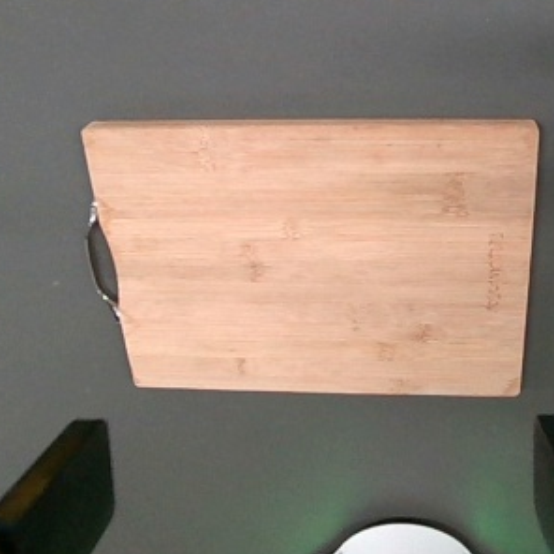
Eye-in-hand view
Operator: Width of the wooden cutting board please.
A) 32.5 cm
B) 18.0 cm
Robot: A)
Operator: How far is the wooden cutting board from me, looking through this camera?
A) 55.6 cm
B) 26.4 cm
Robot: A)
